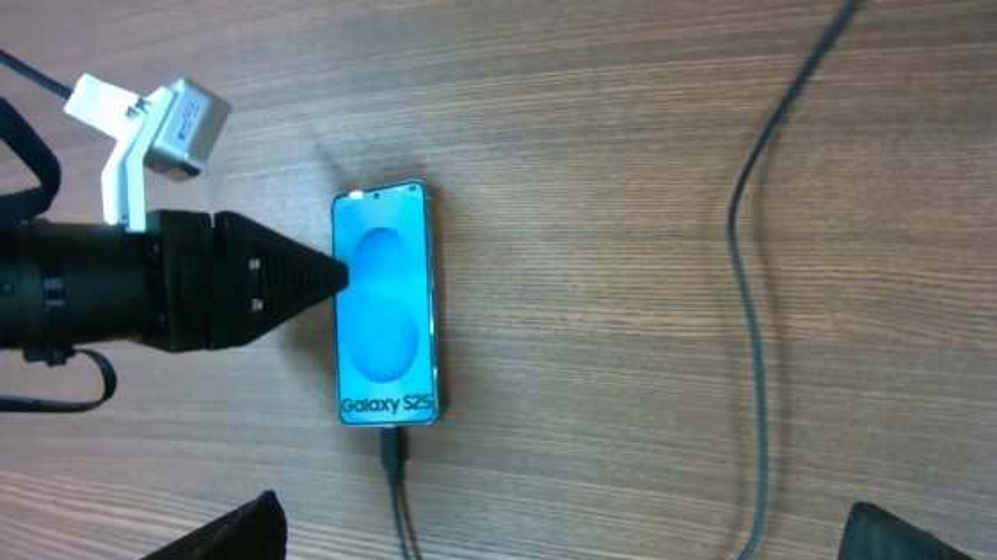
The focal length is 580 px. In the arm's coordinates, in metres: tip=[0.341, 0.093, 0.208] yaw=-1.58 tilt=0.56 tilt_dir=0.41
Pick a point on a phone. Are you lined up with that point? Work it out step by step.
Phone: pixel (381, 219)
Where the gripper would land: (667, 417)
Error right in the picture ≈ -0.171 m
Error up in the picture ≈ 0.116 m
Picture right, in the arm's axes = (cos(yaw), sin(yaw)) = (cos(-1.58), sin(-1.58)) = (-0.009, -1.000)
Picture up, in the arm's axes = (-sin(yaw), cos(yaw)) = (1.000, -0.009)
Move = error right × picture right + error up × picture up = -0.171 × (-0.009, -1.000) + 0.116 × (1.000, -0.009) = (0.118, 0.170) m
Goal = tip + move = (0.341, 0.093) + (0.118, 0.170) = (0.459, 0.263) m
Length of the move = √(0.118² + 0.170²) = 0.207 m
Lined up (within 0.02 m)? 0.207 ≥ 0.02, so no
